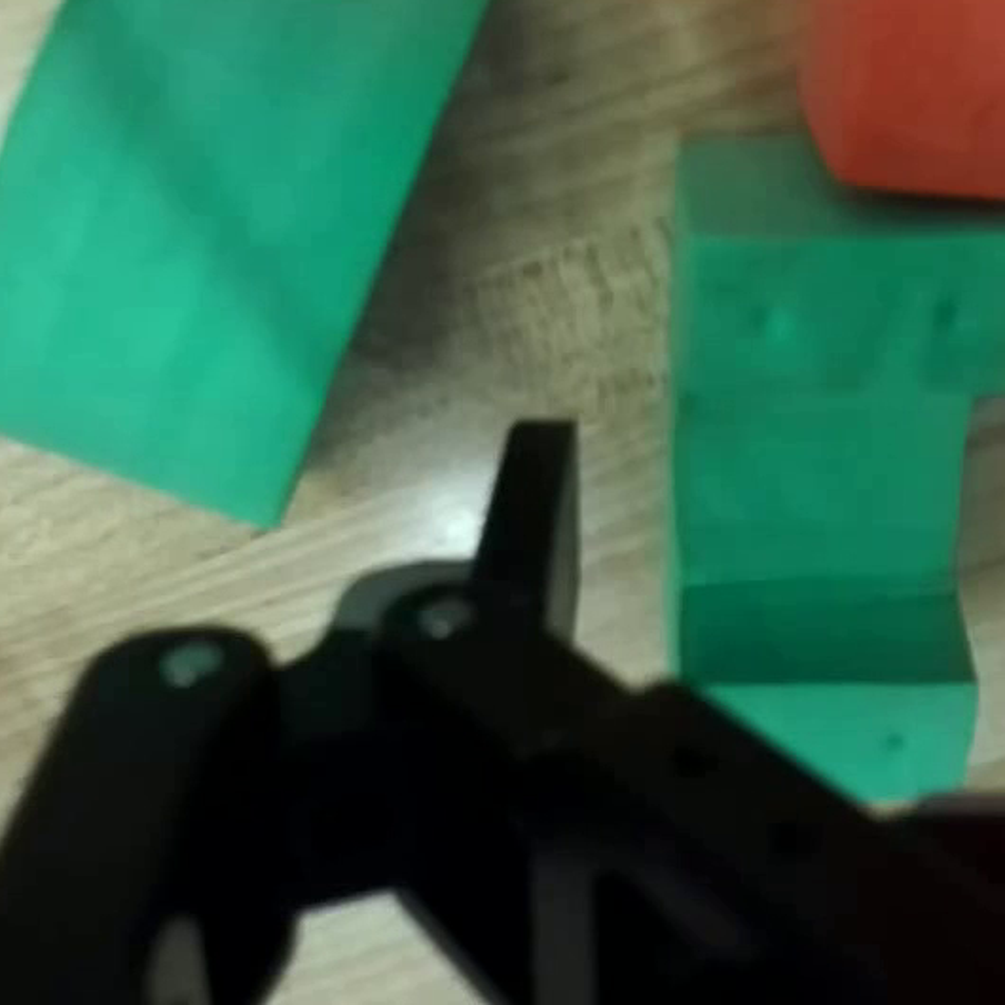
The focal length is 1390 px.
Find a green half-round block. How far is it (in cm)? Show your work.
Position in the image: (272, 12)
Edge pixels: (25, 85), (389, 232)
Size in the image = √((389 - 25)² + (232 - 85)²) = 393 px
Real size ≈ 3.6 cm
Depth = focal length × real size / size in the image = 1390 × 3.6 / 393 = 12.7 cm
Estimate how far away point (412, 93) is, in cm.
14.2
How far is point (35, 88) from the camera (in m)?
0.132
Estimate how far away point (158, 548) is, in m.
0.194
